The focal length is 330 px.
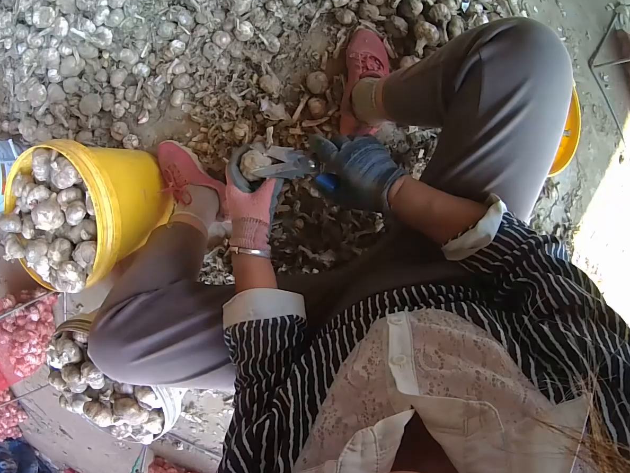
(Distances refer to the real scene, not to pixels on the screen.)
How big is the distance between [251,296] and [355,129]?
0.404m

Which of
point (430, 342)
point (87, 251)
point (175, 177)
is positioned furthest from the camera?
point (175, 177)

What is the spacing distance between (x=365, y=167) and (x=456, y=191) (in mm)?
132

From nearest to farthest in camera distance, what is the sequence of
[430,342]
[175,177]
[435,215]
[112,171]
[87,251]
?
[430,342] → [435,215] → [87,251] → [112,171] → [175,177]

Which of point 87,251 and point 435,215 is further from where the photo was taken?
point 87,251

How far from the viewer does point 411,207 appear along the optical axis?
40.9cm

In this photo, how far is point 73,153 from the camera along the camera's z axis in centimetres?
42.1

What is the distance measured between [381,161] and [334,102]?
293mm

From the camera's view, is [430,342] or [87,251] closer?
[430,342]

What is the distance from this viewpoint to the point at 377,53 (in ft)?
1.987

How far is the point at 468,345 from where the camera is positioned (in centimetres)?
25.1

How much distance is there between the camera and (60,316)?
0.844 m

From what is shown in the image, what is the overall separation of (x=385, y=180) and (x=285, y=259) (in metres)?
0.394

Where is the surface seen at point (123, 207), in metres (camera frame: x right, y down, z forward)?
(-0.335, -0.050, 0.502)

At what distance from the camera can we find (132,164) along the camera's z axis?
584 millimetres

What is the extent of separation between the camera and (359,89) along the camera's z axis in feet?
1.922

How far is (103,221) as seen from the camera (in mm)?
448

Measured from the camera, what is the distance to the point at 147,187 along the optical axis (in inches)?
24.06

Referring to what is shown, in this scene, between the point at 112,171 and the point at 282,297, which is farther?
the point at 112,171

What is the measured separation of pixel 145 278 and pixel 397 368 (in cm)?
39.5

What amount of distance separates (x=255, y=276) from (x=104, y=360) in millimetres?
263

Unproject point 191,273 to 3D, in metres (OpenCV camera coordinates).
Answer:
(-0.219, 0.069, 0.554)

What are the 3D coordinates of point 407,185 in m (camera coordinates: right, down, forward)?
(0.124, -0.065, 0.415)
